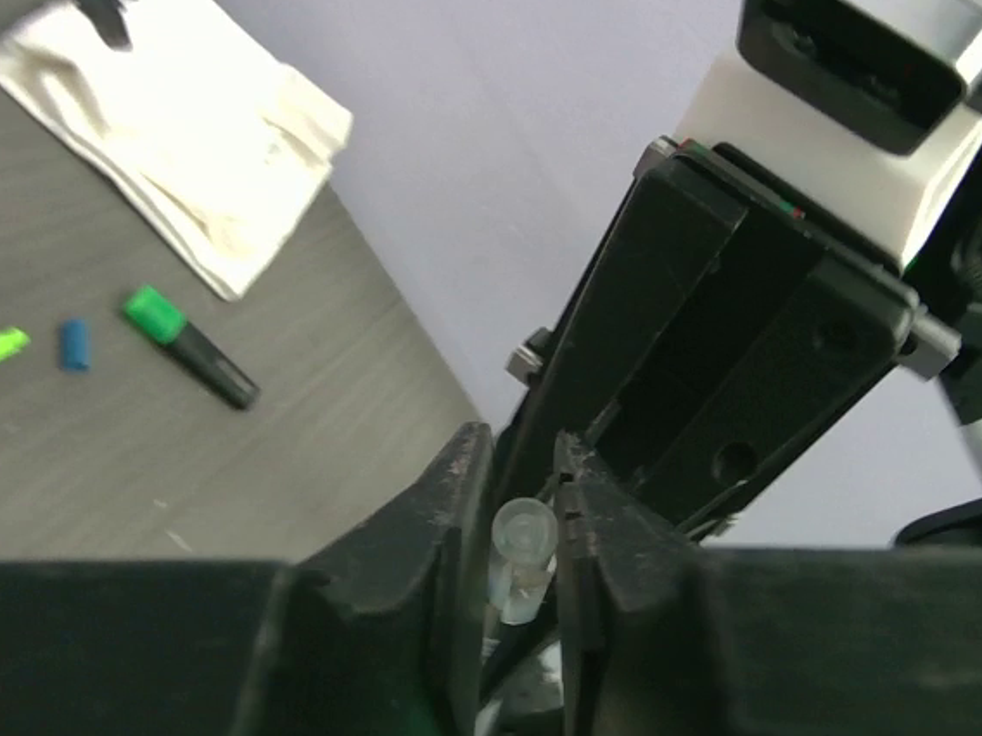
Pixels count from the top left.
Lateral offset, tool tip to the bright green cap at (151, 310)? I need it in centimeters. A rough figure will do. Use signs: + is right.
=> -24
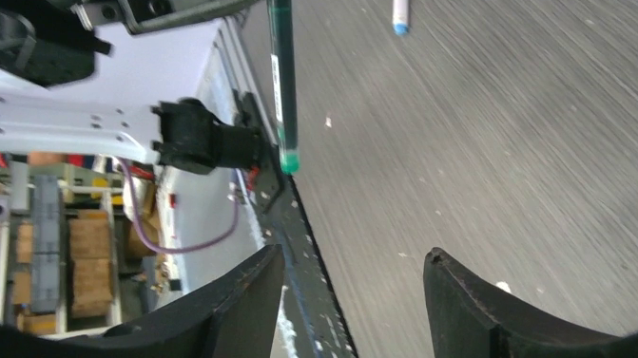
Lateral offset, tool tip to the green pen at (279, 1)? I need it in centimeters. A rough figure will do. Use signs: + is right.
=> -3
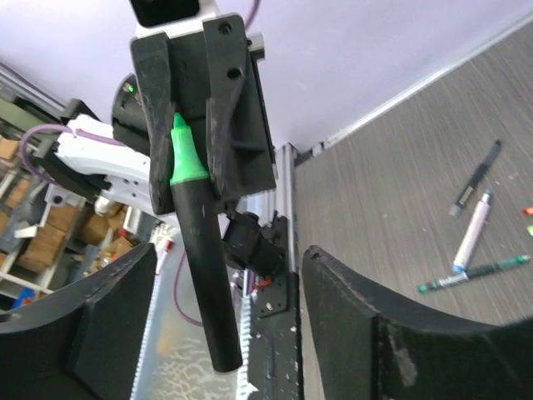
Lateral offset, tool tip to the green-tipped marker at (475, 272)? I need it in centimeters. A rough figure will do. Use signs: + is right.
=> +28
